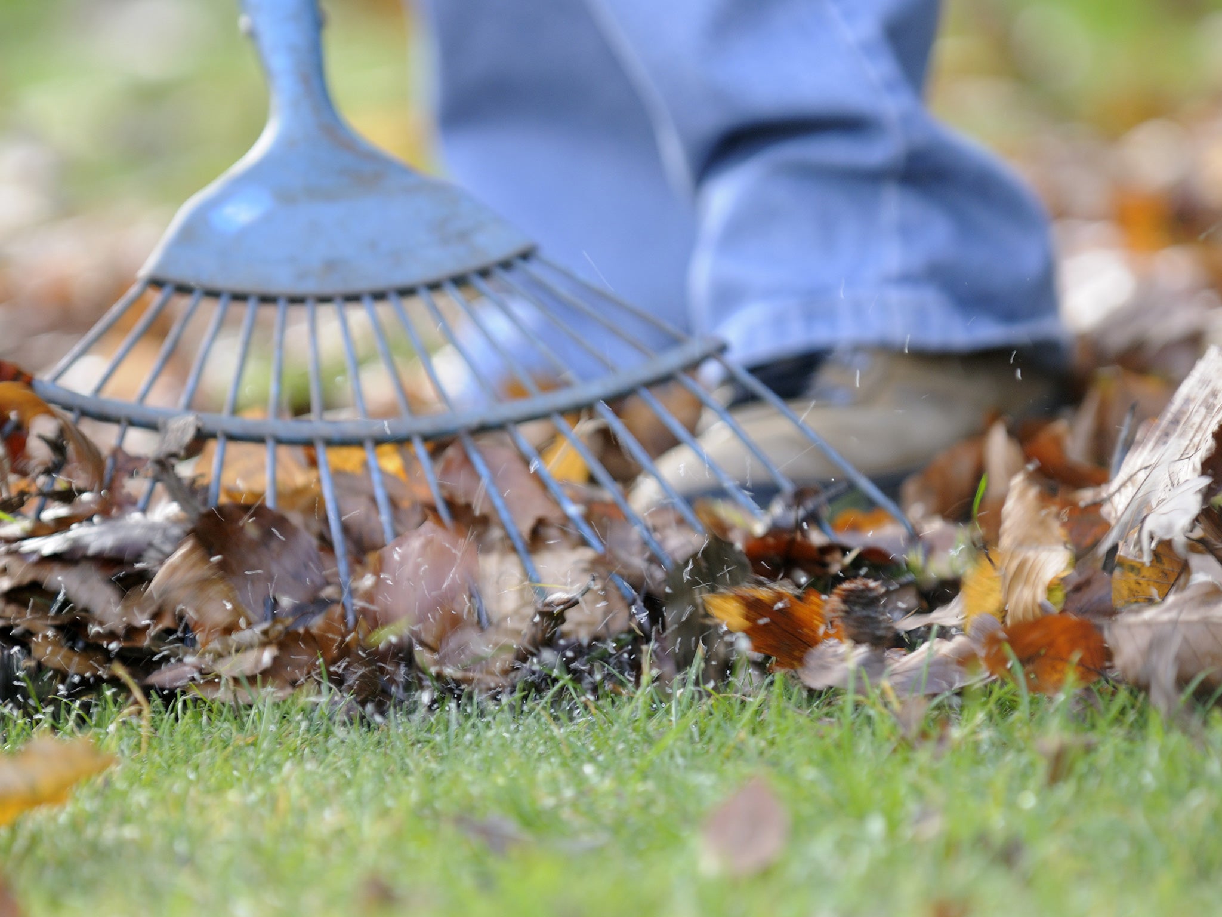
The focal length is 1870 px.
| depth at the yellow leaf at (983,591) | 923 millimetres |
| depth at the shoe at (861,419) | 1234 millimetres |
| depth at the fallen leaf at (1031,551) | 914 millimetres |
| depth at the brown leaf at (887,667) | 870 millimetres |
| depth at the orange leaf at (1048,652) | 851 millimetres |
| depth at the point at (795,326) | 1264 millimetres |
